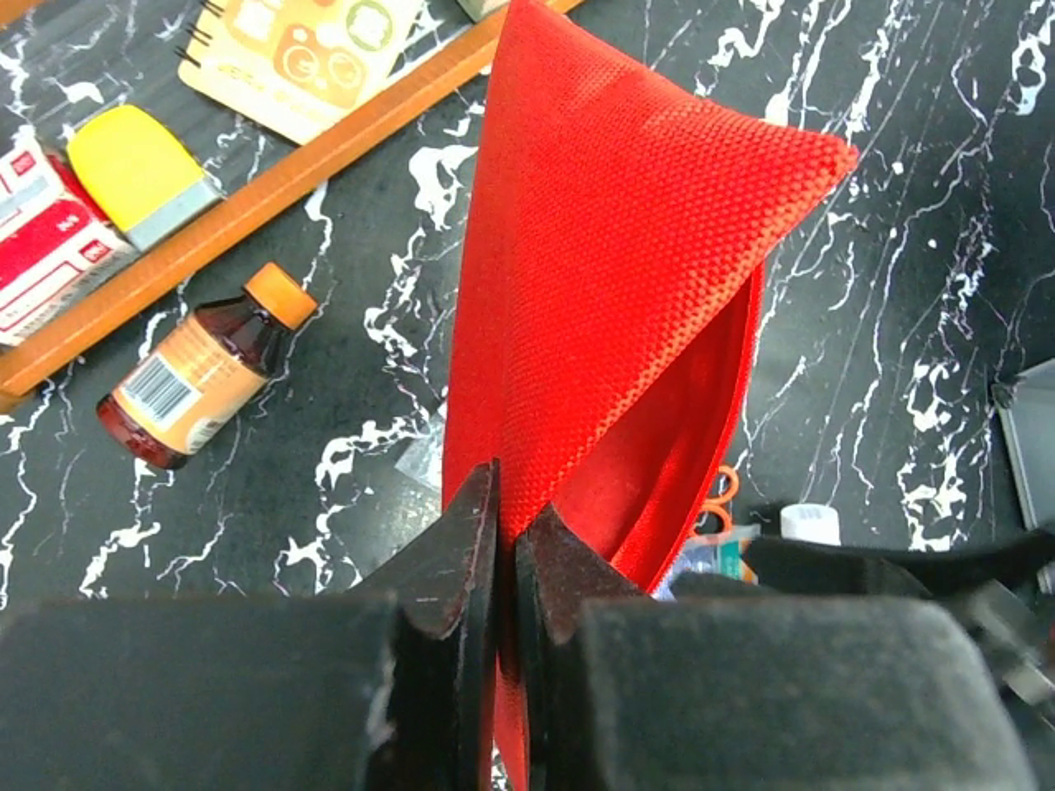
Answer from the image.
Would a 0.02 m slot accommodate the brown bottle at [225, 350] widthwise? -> no
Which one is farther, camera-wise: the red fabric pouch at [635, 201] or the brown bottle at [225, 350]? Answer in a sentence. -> Ranking the red fabric pouch at [635, 201] and the brown bottle at [225, 350] by depth, the farther comes out as the brown bottle.
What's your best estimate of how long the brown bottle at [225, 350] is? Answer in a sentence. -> The maximum extent of the brown bottle at [225, 350] is roughly 0.099 m.
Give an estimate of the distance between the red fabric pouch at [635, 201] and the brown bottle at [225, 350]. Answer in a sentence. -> distance from the red fabric pouch at [635, 201] to the brown bottle at [225, 350] is roughly 0.228 m
